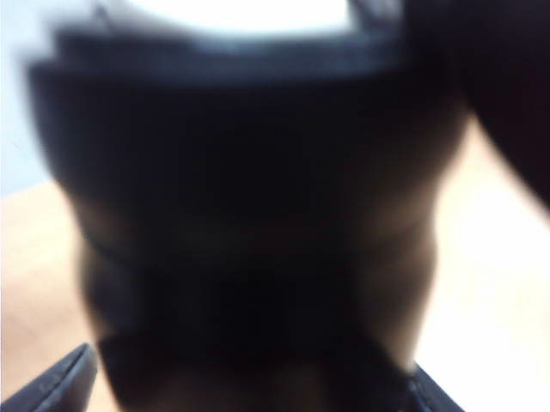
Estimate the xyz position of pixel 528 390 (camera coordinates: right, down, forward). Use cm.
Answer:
(13.9, 10.4, 21.7)

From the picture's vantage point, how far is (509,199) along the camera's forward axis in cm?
40.9

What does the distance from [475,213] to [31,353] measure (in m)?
0.387

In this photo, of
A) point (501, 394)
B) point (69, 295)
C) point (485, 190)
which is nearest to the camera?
point (501, 394)

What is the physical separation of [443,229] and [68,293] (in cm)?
32.2

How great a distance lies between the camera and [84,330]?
0.874ft

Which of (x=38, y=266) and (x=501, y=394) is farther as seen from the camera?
(x=38, y=266)

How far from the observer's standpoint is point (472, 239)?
13.68 inches

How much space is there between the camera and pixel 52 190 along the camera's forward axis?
0.452m

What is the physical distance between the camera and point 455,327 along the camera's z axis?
0.852 ft

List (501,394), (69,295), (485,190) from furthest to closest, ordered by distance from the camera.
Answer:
(485,190)
(69,295)
(501,394)

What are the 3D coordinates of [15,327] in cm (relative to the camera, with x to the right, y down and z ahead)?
(-18.3, 8.5, 27.0)

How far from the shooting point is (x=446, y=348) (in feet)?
0.804

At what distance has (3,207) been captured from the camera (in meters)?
0.422

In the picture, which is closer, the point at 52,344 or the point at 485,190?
the point at 52,344

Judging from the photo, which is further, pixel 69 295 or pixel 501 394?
pixel 69 295

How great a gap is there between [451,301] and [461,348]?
42 mm

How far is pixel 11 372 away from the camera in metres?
0.238

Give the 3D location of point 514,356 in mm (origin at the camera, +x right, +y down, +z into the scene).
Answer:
(142, 92, 238)

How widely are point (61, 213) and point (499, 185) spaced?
1.548 feet

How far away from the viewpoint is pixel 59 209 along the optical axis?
41.3cm

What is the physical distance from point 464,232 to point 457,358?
0.150 m

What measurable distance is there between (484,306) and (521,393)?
68 millimetres
